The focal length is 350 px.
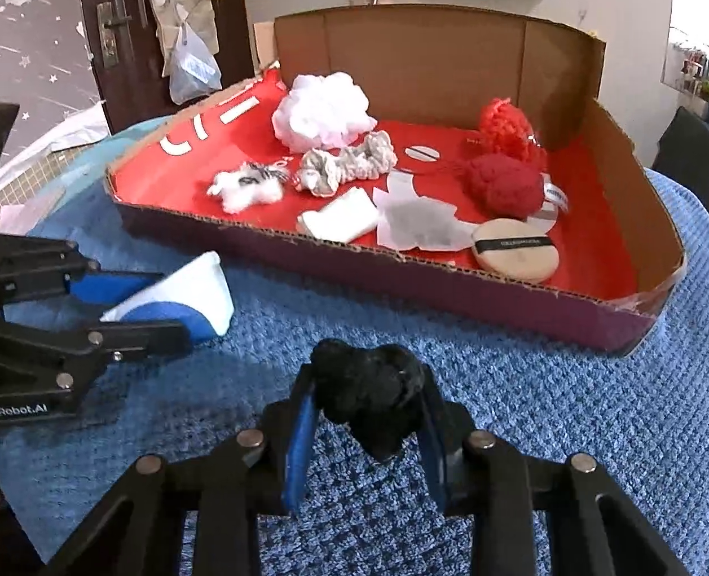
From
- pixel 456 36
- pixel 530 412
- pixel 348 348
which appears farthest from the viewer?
pixel 456 36

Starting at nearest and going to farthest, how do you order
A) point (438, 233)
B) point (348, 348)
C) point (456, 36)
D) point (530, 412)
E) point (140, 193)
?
1. point (348, 348)
2. point (530, 412)
3. point (438, 233)
4. point (140, 193)
5. point (456, 36)

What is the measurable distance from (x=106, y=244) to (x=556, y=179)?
0.397 metres

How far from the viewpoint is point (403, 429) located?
3.87 inches

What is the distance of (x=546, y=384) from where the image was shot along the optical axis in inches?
5.39

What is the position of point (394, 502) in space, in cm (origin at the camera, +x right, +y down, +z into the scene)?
(1.4, 8.0, 11.1)

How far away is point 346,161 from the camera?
244 millimetres

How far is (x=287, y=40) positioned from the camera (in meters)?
0.326

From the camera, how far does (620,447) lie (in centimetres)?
10.8

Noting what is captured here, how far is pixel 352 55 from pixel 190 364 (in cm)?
34.2

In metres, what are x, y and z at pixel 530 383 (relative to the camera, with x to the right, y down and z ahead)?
(0.080, 0.044, 0.138)

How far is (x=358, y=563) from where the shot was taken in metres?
0.095

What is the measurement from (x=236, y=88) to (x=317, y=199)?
0.617ft

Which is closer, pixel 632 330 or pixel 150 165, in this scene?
pixel 632 330

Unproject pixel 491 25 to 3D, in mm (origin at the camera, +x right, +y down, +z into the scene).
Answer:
(128, -250, 240)

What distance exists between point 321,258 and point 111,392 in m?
0.137

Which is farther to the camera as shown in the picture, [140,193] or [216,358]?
[140,193]

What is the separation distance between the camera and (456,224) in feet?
0.686

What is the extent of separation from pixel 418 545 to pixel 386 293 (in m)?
0.118

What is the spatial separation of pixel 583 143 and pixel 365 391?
31.4 cm

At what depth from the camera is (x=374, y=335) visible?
0.166 metres

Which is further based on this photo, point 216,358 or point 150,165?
point 150,165

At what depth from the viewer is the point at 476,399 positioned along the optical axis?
138 millimetres
